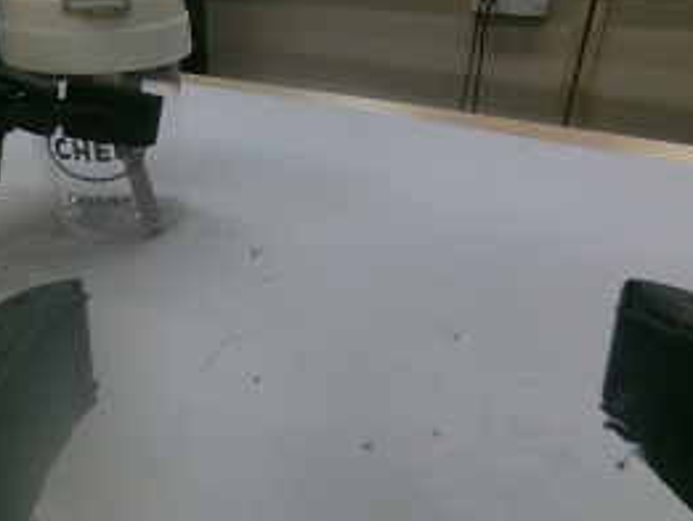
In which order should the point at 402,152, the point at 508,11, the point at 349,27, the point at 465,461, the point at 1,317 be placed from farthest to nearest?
the point at 349,27 → the point at 508,11 → the point at 402,152 → the point at 465,461 → the point at 1,317

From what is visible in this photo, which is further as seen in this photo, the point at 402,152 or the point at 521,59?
the point at 521,59

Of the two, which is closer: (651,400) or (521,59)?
(651,400)

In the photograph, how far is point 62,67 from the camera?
0.218m

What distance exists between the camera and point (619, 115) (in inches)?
57.01

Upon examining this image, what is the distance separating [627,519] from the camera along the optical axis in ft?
0.527

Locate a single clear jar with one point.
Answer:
(110, 192)

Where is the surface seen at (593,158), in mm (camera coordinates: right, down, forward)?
(159, -67, 391)

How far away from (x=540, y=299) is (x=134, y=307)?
0.171 meters

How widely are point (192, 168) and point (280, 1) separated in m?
1.376

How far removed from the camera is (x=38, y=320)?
7.4cm

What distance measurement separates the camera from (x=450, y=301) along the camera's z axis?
0.246 meters

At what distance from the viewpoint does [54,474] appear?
0.162 meters

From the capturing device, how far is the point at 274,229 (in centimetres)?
29.6

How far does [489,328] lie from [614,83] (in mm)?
1393

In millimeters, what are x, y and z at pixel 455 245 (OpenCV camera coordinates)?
(52, -7, 288)

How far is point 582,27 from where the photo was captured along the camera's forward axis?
1.388m

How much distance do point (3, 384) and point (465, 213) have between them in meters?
0.278
